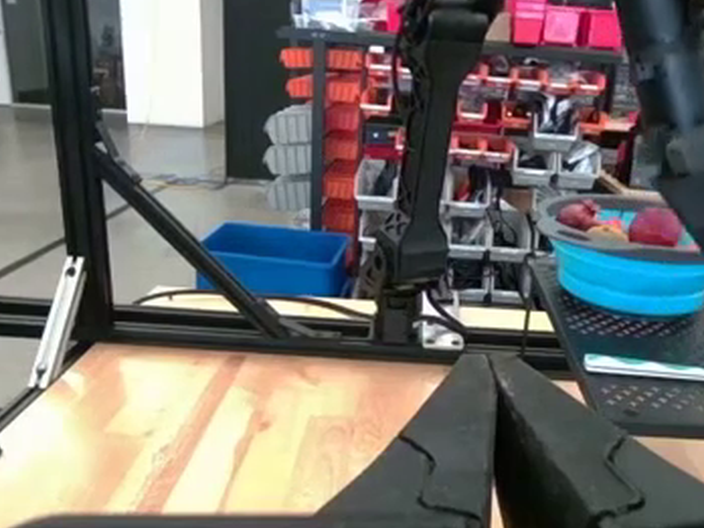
What's nearer the camera in this picture, the surface at 553,51 or the surface at 195,79?
A) the surface at 195,79
B) the surface at 553,51
B) the surface at 553,51
Camera distance of the surface at 468,100?
A) 4.07 m
B) 2.27 m
B) 2.27 m
Let me know the depth of the surface at 630,205.
A) 0.46 m
B) 0.69 m
B) 0.69 m
How much distance lies between the surface at 468,100 and the surface at 630,205, point to point?
A) 1.00 m
B) 1.66 m
B) 1.66 m
I need the actual distance from the surface at 237,488 to the surface at 195,79, not the on-screen one.
A) 4.98 m
B) 2.65 m
A) 4.98 m
